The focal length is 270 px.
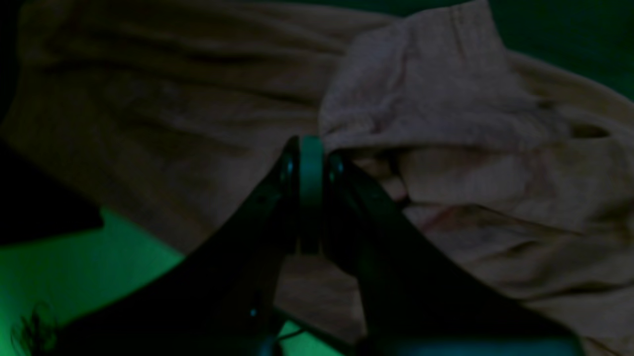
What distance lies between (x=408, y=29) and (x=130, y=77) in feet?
0.707

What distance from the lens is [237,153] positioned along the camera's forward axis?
208 millimetres

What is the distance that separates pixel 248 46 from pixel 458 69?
0.142 m

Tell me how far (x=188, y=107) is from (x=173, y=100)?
0.050 feet

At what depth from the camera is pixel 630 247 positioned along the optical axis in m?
0.158

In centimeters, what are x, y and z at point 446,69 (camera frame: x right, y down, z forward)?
(8.0, -6.7, 16.7)

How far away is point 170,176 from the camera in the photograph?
22.5cm

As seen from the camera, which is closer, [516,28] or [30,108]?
[516,28]

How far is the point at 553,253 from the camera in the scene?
0.542 ft

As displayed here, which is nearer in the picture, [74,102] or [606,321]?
[606,321]

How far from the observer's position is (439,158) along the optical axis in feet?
0.548

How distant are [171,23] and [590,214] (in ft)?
1.009

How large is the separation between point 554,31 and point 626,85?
0.050 metres

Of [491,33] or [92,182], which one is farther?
[92,182]

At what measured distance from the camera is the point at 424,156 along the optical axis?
0.169 meters

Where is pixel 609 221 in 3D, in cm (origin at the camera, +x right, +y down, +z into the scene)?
(17.4, 2.6, 15.9)

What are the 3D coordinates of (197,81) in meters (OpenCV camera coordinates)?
(-0.092, -0.074, 0.208)

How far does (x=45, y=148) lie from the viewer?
0.820 ft

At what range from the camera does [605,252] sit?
160 mm

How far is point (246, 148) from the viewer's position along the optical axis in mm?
206

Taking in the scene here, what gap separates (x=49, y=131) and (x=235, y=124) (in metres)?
0.188
